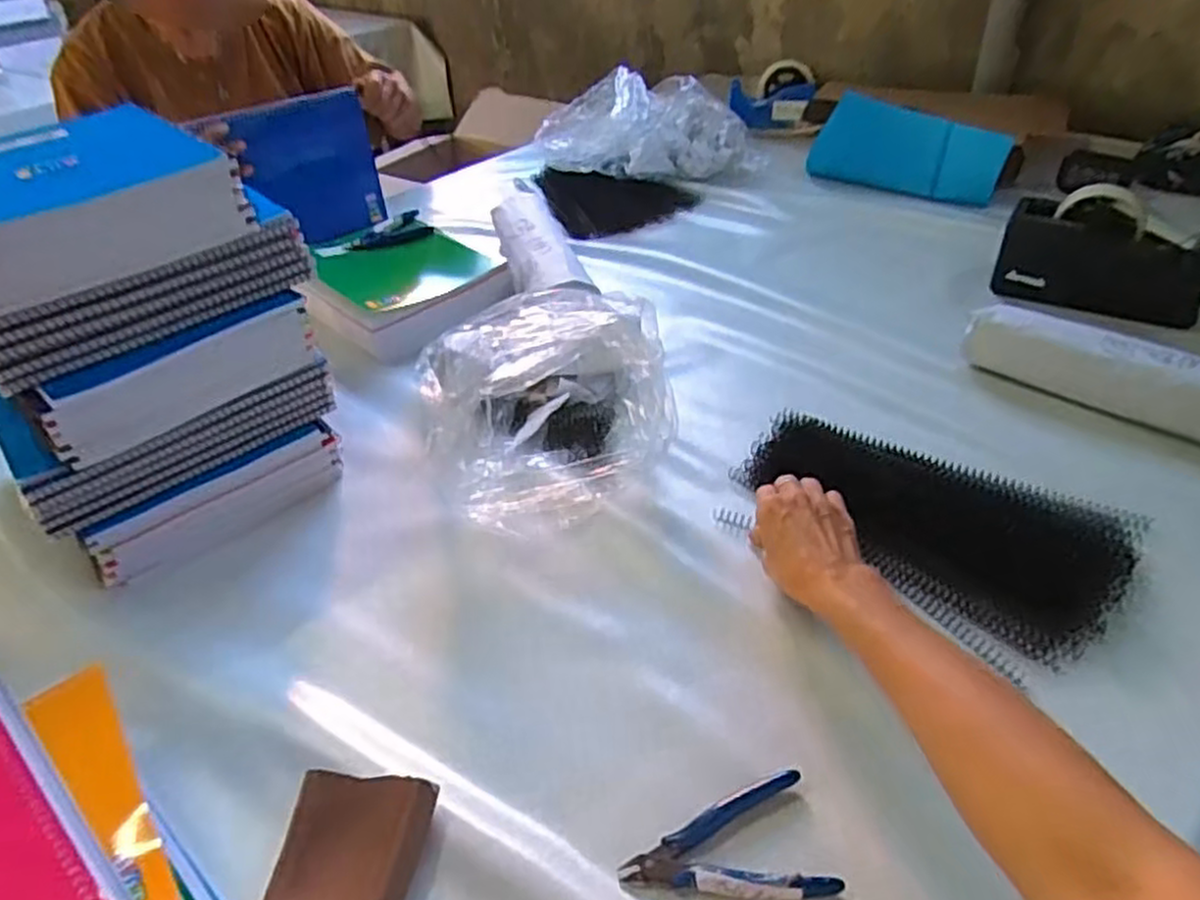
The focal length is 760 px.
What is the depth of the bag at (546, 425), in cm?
71.5
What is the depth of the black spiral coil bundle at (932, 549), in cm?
62.3
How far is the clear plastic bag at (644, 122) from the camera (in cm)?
125.9
